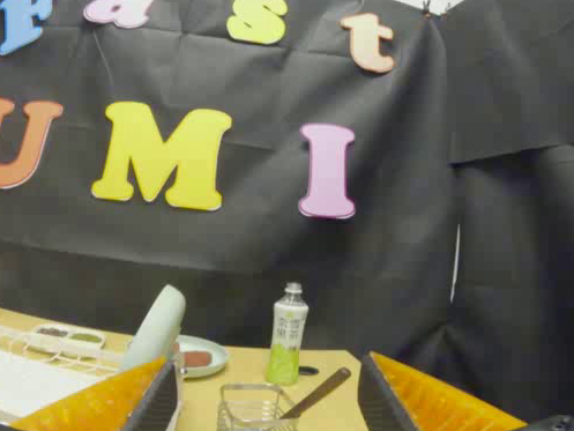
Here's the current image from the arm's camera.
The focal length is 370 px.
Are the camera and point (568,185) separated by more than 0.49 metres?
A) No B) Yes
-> B) Yes
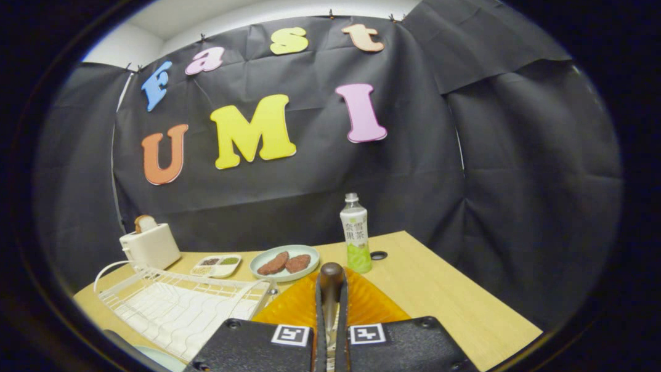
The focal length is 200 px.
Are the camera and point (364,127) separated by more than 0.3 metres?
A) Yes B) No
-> A) Yes
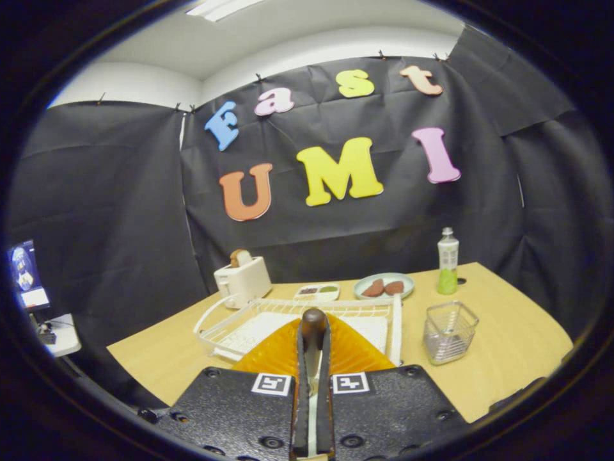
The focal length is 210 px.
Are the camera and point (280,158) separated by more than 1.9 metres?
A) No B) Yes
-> A) No
